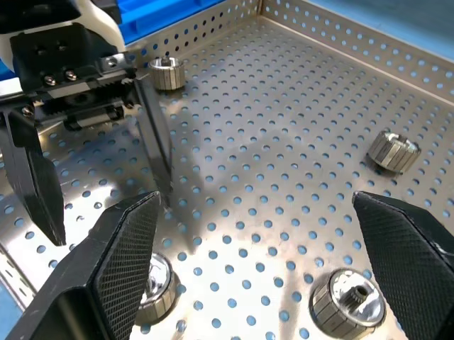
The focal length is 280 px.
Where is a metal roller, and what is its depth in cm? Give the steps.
Position in the image: (393, 151)
Endpoints: (384, 167), (403, 136)
Apparent size = sqrt((403 - 384)**2 + (167 - 136)**2) = 36 px
Physical size ~ 3.1 cm
Depth = focal length * physical size / apparent size = 280 * 3.1 / 36 = 24.1 cm
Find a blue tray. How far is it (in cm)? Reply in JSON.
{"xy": [144, 17], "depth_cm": 26.5}
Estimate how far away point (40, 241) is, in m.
0.19
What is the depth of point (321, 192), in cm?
23.2
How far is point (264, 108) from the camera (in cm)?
28.7
